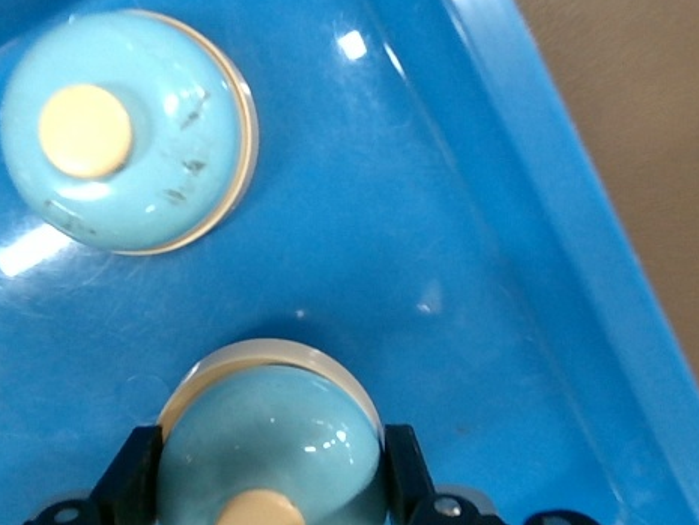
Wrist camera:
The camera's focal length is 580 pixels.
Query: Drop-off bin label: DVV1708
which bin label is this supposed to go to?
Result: DVV1708
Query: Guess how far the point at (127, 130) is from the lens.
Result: The point at (127, 130) sits about 4.7in away.
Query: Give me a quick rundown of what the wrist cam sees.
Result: Two round, light blue domed objects with cream knobs and pale rims are on a shiny blue surface with a raised edge. One sits between black gripper fingers at the bottom, and the other is on its own at the upper left. A plain brown surface shows past the edge on the right.
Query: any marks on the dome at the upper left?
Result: Yes, it has a few dark, scuff-like marks on its light blue surface.
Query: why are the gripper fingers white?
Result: They aren't, they're black.
